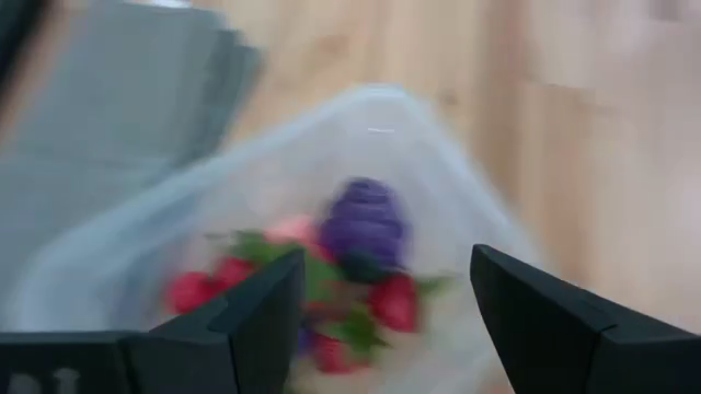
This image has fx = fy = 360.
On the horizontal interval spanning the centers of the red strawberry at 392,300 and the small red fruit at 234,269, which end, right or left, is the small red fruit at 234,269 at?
left
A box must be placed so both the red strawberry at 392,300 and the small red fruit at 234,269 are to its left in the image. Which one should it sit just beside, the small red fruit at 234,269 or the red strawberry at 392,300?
the red strawberry
